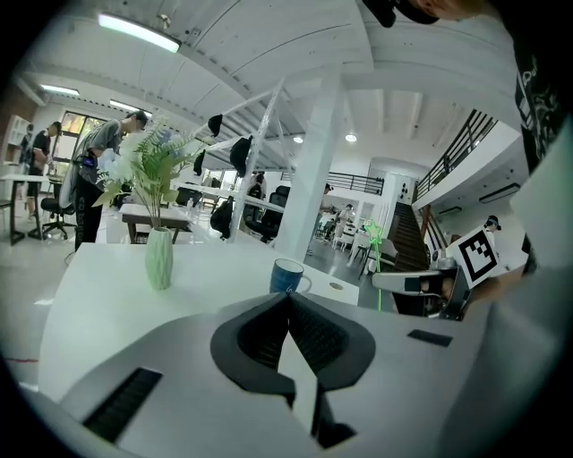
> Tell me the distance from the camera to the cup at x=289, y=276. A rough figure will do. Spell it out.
thirty-three centimetres
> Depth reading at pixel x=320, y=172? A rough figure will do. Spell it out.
one hundred nineteen centimetres
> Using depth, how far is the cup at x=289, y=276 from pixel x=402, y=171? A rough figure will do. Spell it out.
eight hundred nine centimetres
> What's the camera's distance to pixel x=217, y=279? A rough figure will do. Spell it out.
thirty-seven centimetres
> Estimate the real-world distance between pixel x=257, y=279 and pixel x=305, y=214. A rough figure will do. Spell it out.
eighty-three centimetres
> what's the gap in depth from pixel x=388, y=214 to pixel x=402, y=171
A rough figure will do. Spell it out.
two hundred sixty-two centimetres
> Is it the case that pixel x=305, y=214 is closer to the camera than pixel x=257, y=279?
no
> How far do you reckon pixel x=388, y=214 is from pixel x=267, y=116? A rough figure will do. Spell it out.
three hundred seven centimetres
